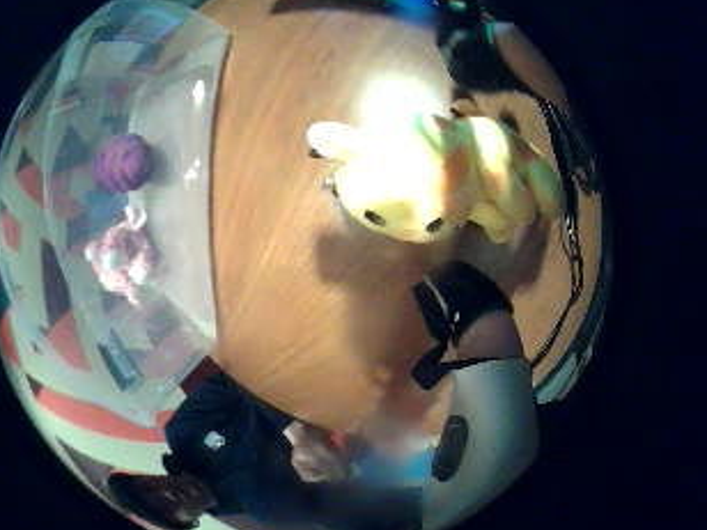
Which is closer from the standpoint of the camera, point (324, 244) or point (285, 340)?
point (324, 244)

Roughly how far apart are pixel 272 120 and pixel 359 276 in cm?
13.3

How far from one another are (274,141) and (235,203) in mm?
64

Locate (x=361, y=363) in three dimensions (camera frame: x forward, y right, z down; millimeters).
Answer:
(191, 13, 111)

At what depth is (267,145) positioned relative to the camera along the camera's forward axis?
0.099 metres

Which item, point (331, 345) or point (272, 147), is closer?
point (272, 147)

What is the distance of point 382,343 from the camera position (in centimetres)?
16.8

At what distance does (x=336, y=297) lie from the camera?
149 millimetres

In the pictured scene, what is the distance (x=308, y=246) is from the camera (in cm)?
13.1

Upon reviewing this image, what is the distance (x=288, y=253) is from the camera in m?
0.138

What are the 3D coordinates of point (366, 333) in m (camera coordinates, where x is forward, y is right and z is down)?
(0.166, 0.014, 0.065)

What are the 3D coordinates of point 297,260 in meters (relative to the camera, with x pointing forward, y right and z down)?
(0.139, -0.045, -0.004)

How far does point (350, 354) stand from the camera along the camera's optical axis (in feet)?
0.612

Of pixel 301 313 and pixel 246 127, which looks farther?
pixel 301 313

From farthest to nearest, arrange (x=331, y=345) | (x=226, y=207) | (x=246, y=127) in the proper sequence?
(x=331, y=345) > (x=226, y=207) > (x=246, y=127)

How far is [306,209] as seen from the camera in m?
0.120

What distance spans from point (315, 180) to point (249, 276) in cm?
11.8

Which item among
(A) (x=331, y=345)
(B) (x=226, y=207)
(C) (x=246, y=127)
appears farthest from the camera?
(A) (x=331, y=345)

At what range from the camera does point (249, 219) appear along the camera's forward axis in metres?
0.128

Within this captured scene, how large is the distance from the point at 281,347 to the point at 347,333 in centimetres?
10.7

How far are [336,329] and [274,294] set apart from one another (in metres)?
0.071

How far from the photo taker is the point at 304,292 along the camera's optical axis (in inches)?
6.10

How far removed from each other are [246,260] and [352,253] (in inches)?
4.01
